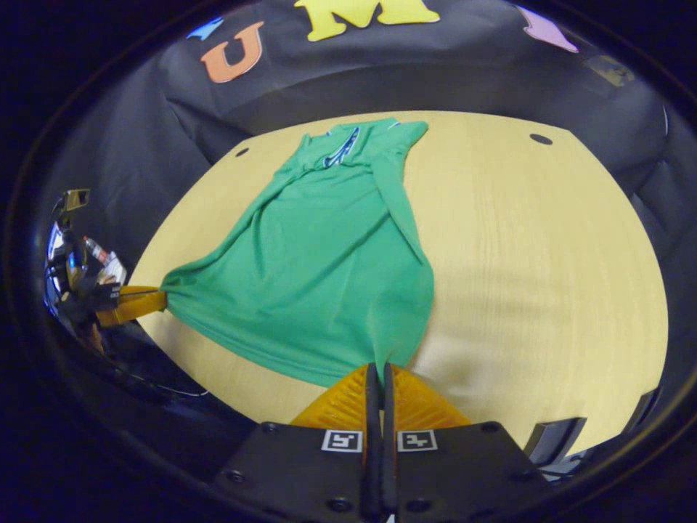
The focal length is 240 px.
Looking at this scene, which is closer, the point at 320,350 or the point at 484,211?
the point at 320,350

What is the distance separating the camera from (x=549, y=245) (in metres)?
0.19

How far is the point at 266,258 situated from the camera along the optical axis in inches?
11.91

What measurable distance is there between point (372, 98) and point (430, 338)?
673 millimetres

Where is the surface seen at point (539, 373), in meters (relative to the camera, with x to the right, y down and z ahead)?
(0.161, 0.111, 0.126)

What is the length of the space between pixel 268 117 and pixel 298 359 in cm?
83.4

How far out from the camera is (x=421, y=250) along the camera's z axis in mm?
233

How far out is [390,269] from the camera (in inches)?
9.28

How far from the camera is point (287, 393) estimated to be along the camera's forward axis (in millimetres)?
193

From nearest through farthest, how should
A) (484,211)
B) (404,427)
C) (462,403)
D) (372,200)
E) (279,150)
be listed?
1. (404,427)
2. (462,403)
3. (484,211)
4. (372,200)
5. (279,150)

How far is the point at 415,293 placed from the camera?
208 mm

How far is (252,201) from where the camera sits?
0.41 meters

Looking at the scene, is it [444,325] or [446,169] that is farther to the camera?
[446,169]

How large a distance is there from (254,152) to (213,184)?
16.7cm

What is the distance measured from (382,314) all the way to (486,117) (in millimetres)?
605

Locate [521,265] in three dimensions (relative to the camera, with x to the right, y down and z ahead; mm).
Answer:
(175, 4, 190)

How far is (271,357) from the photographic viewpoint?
211mm

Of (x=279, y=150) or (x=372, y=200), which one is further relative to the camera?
(x=279, y=150)

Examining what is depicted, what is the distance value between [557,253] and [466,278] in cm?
12.1

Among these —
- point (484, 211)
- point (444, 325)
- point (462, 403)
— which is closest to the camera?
point (462, 403)

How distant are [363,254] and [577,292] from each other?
0.24 metres

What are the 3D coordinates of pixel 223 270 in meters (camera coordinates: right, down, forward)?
(-0.187, 0.014, 0.313)

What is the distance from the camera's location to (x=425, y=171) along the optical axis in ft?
1.04
